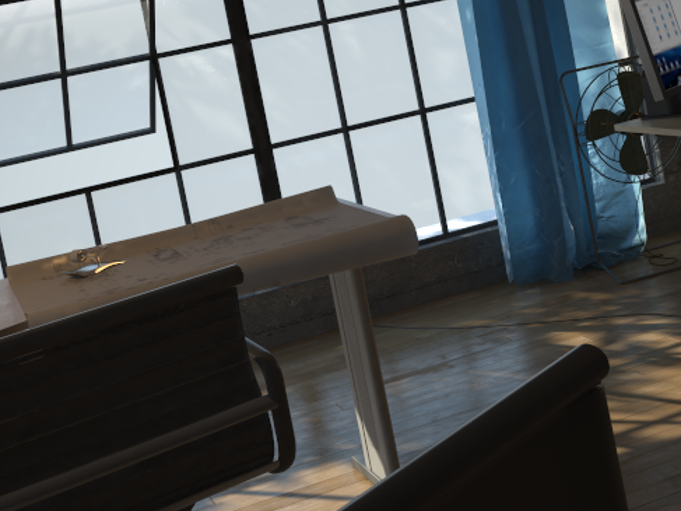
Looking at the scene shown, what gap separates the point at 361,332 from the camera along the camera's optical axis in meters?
3.12

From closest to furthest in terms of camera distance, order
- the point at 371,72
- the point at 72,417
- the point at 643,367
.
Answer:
the point at 72,417 < the point at 643,367 < the point at 371,72

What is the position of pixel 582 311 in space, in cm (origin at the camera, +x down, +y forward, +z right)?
(19, 445, 85)

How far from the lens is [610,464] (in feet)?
2.87

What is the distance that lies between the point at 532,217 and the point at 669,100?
54.5 inches

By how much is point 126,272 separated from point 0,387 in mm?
918

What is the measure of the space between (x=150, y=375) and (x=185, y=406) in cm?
8

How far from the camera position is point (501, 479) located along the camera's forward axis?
787 mm

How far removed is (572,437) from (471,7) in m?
4.06

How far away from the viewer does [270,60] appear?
16.5 metres

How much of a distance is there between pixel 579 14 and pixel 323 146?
10909 millimetres

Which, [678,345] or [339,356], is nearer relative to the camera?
[678,345]

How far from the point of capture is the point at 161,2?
17.3m

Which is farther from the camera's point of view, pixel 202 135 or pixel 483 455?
pixel 202 135

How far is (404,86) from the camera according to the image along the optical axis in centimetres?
1546

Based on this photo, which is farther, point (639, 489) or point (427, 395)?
point (427, 395)

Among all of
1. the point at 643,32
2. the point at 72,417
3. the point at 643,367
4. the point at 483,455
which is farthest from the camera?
the point at 643,367

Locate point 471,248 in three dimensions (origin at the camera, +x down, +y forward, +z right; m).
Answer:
(-0.03, 5.00, 0.53)

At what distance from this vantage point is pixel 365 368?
3.16 meters

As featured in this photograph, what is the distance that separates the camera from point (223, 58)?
16.5 meters

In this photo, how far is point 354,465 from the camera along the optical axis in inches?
136

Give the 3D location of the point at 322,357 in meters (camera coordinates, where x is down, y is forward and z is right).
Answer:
(0.36, 4.52, -0.07)

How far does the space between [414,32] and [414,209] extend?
2.48 meters
